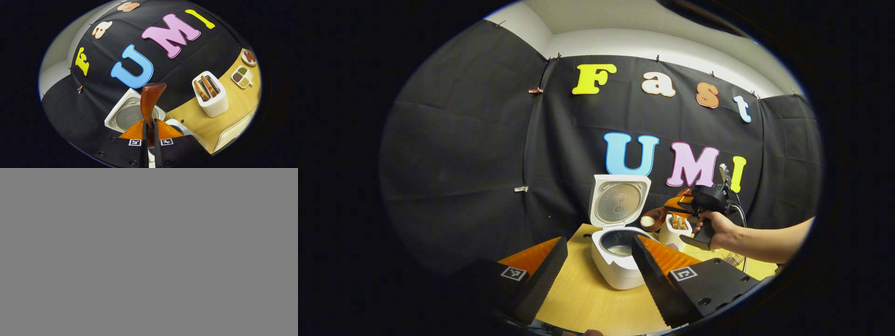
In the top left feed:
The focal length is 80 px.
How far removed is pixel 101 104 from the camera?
2.314 feet

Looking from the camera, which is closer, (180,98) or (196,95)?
(196,95)

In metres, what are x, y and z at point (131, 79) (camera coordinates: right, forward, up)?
(-0.143, 0.589, 0.058)

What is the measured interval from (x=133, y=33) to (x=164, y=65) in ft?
1.214

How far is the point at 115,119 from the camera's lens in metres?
0.264

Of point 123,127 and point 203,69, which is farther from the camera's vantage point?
point 203,69

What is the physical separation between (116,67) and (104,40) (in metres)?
0.346

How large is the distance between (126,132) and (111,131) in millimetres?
1009

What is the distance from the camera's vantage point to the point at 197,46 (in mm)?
377

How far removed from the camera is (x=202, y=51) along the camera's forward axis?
0.384 metres

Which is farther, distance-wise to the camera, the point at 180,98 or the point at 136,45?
the point at 180,98

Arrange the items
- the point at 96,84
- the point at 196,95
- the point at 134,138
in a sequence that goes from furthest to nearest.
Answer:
1. the point at 96,84
2. the point at 196,95
3. the point at 134,138

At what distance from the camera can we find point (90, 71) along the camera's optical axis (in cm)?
59.8

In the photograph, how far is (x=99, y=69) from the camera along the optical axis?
58.6cm

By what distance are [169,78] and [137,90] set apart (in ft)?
0.958

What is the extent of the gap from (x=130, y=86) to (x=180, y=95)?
0.436 meters

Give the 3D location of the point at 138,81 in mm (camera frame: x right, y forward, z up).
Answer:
(-87, 588, 42)

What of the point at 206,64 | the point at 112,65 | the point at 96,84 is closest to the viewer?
the point at 206,64

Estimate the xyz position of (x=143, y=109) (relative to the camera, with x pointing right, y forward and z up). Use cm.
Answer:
(-0.9, 10.1, -3.9)

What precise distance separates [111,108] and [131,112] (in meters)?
0.575

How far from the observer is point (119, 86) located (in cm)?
63.5

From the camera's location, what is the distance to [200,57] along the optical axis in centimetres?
40.8

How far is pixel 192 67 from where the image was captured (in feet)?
1.516
